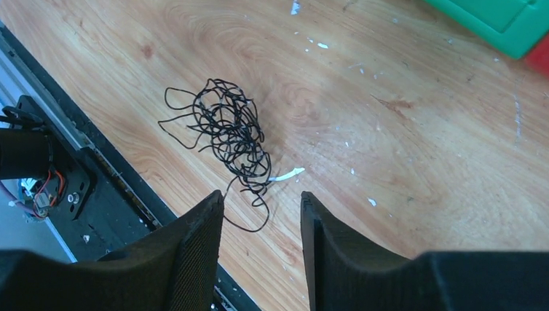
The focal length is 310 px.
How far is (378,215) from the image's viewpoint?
0.743 ft

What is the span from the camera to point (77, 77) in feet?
1.301

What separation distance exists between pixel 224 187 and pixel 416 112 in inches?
6.82

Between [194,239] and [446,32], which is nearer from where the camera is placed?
[194,239]

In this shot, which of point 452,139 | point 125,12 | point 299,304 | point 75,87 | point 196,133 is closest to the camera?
point 452,139

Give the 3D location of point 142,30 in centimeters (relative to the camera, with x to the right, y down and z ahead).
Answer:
(-14.4, -13.6, 34.1)

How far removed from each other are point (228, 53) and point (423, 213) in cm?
21.1

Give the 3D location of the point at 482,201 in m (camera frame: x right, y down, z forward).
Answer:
(0.132, 0.029, 0.197)

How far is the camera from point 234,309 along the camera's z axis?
0.960 ft

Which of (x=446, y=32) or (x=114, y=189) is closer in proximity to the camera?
(x=446, y=32)

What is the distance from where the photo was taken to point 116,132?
362 millimetres

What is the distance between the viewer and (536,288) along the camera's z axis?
3.1cm

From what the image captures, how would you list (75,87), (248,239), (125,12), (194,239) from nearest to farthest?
(194,239), (248,239), (125,12), (75,87)

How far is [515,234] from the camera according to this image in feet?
0.619

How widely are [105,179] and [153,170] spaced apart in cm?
8.3

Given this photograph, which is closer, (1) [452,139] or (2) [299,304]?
(1) [452,139]

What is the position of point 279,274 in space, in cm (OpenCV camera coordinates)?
(0.4, 10.1, 26.4)

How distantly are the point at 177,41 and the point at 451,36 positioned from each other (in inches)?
9.66

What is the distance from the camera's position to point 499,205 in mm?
192

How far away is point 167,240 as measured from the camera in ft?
0.280

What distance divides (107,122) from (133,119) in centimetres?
4.7

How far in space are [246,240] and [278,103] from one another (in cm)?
12.4

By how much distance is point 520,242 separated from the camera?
188mm
